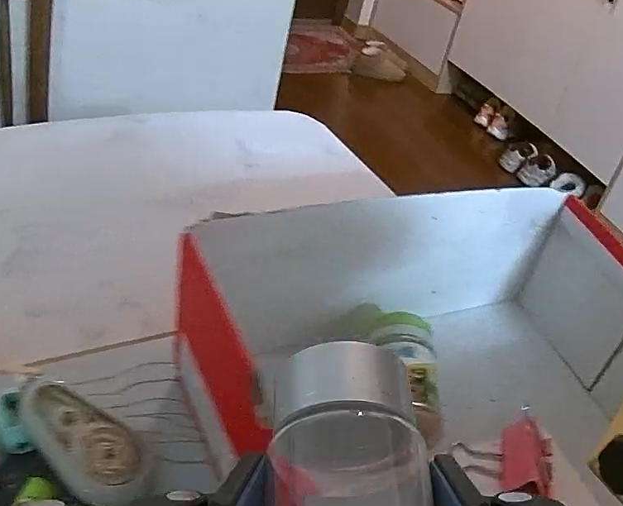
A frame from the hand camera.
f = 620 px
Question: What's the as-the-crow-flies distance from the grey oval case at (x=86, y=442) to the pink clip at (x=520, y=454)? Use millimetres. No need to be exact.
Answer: Approximately 249 millimeters.

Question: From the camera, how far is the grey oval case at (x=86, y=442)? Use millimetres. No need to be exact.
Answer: Approximately 297 millimeters.

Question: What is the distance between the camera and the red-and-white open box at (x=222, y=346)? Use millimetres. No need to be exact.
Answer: Approximately 275 millimeters.

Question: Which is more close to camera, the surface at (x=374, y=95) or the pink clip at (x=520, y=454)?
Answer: The pink clip at (x=520, y=454).

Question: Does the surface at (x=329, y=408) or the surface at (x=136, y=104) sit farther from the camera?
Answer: The surface at (x=136, y=104).

